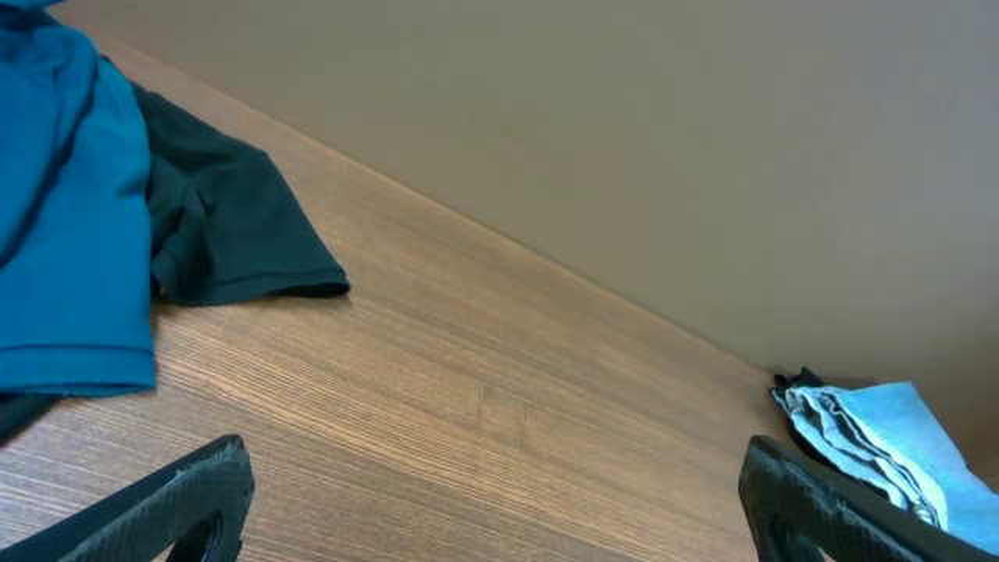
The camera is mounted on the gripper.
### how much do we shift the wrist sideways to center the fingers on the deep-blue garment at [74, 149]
Left: 28.4 centimeters.

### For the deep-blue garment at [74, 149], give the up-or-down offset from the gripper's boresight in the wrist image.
Up: 0.5 centimeters.

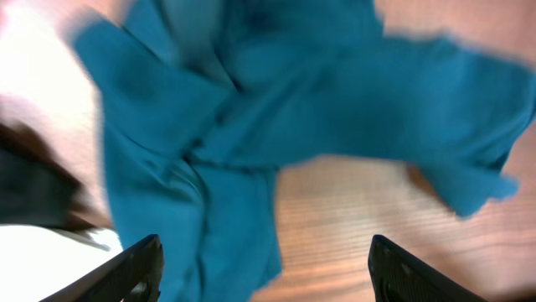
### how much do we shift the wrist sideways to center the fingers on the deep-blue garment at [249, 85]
Left: 1.8 centimeters.

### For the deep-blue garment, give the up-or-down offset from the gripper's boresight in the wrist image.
Up: 1.4 centimeters.

